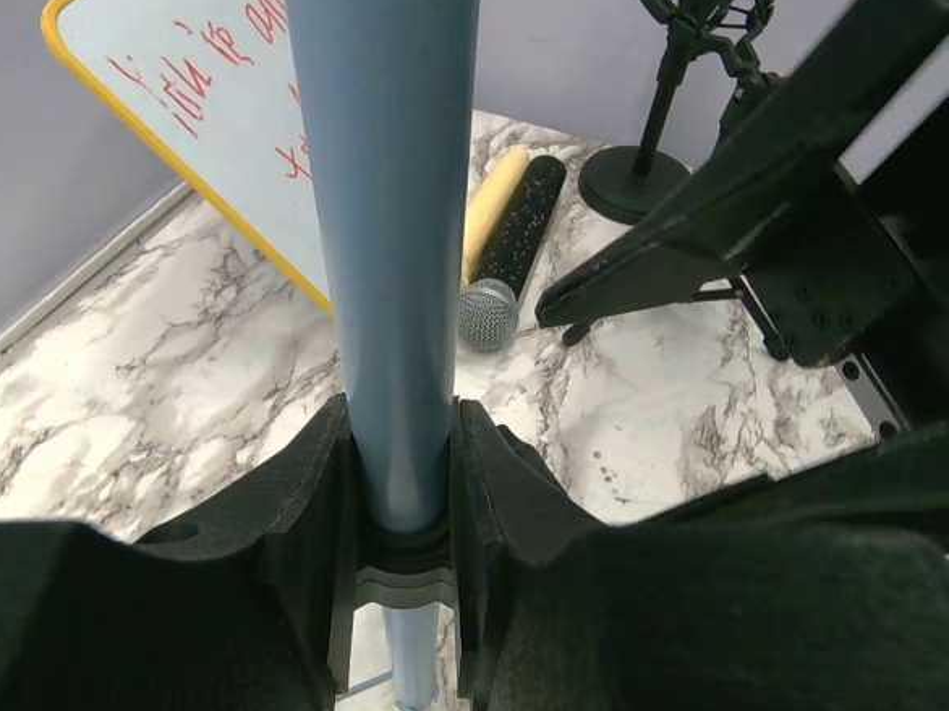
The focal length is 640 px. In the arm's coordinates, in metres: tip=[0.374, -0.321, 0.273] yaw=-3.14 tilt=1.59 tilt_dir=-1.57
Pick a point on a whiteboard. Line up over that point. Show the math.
Whiteboard: pixel (174, 28)
Where the gripper would land: (415, 681)
Error right in the picture ≈ -0.157 m
Error up in the picture ≈ 0.319 m
Picture right, in the arm's axes = (cos(yaw), sin(yaw)) = (cos(-3.14), sin(-3.14)) = (-1.000, -0.002)
Picture up, in the arm's axes = (-sin(yaw), cos(yaw)) = (0.002, -1.000)
Move = error right · picture right + error up · picture up = -0.157 · (-1.000, -0.002) + 0.319 · (0.002, -1.000) = (0.158, -0.319) m
New position = tip + move = (0.374, -0.321) + (0.158, -0.319) = (0.532, -0.640) m
Distance to move = √(0.158² + (-0.319)²) = 0.356 m
Lined up already (within 0.02 m)? 0.356 ≥ 0.02, so no
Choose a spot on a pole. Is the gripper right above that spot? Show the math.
Pole: pixel (383, 10)
Where the gripper would land: (415, 681)
Error right in the picture ≈ 0.000 m
Error up in the picture ≈ -0.024 m (measured in the arm's xy plane; from this camera angle, the point appears above the landing spot)
Picture right, in the arm's axes = (cos(yaw), sin(yaw)) = (cos(-3.14), sin(-3.14)) = (-1.000, -0.002)
Picture up, in the arm's axes = (-sin(yaw), cos(yaw)) = (0.002, -1.000)
Move = error right · picture right + error up · picture up = 0.000 · (-1.000, -0.002) + (-0.024) · (0.002, -1.000) = (0.000, 0.024) m
New position = tip + move = (0.374, -0.321) + (0.000, 0.024) = (0.374, -0.297) m
Distance to move = √(0.000² + 0.024²) = 0.024 m
Lined up (within 0.02 m)? 0.024 ≥ 0.02, so no
